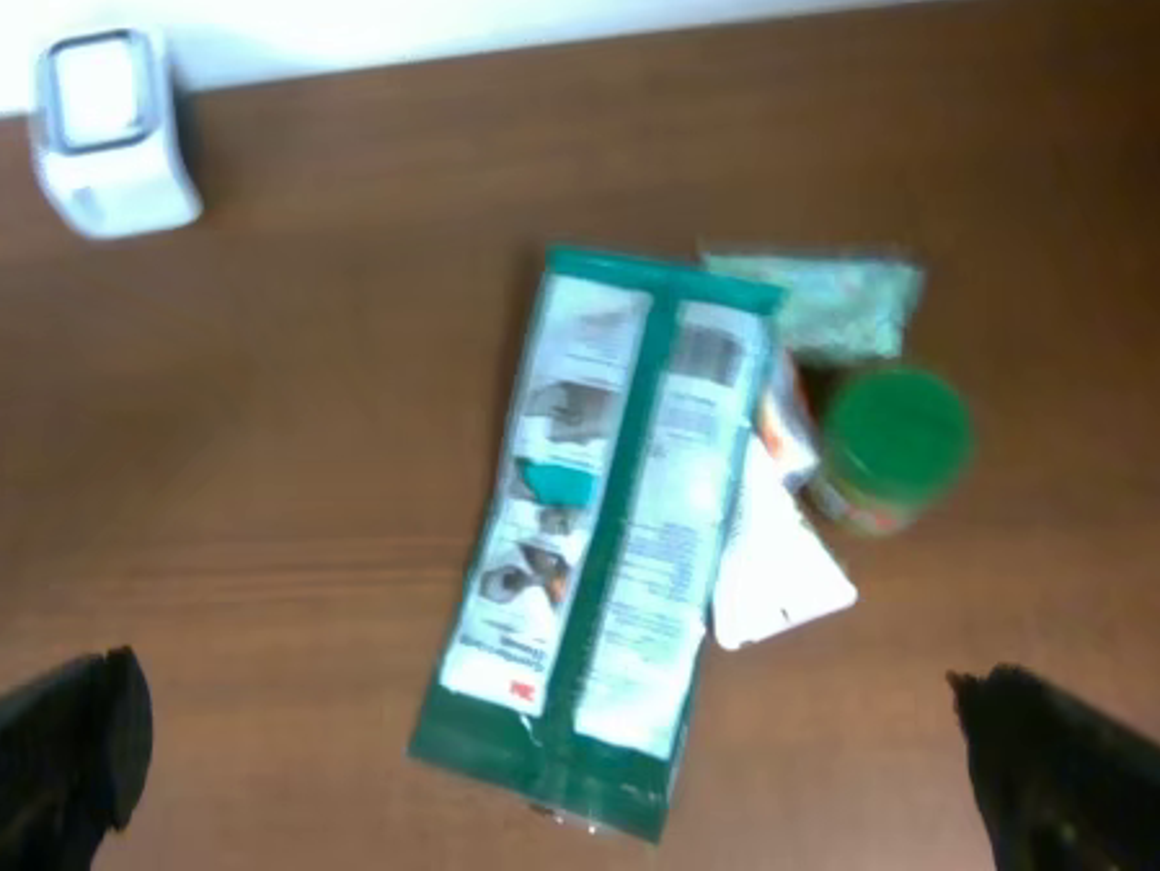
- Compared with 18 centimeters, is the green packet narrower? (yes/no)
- Yes
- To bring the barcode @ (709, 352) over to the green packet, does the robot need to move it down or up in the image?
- Down
